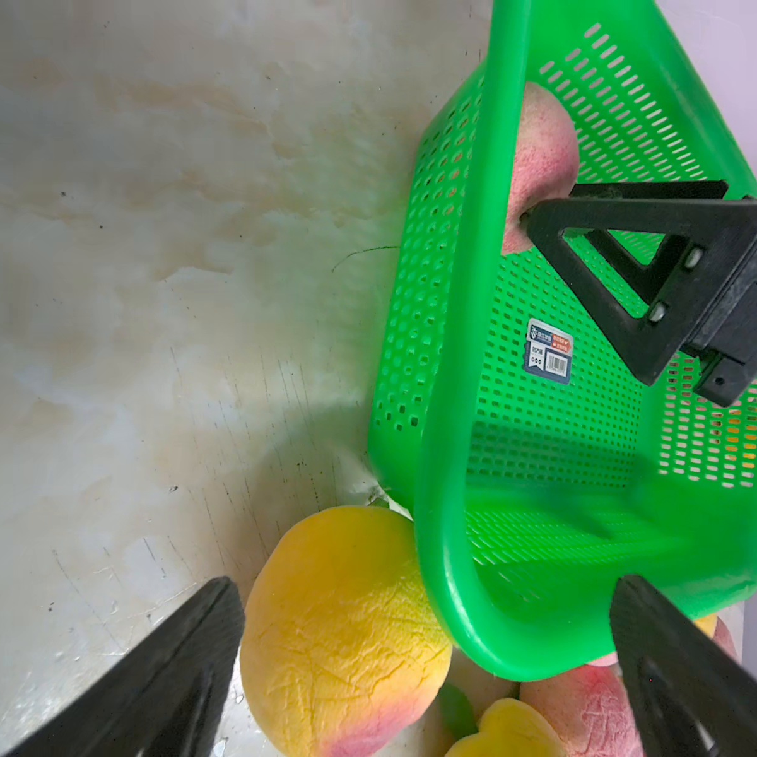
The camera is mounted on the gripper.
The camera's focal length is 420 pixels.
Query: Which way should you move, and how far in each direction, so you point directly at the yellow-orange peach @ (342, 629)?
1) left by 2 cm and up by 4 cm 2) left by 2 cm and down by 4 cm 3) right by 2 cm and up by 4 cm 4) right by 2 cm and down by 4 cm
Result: 2
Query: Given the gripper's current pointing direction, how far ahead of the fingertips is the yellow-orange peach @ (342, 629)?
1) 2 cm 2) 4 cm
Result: 1
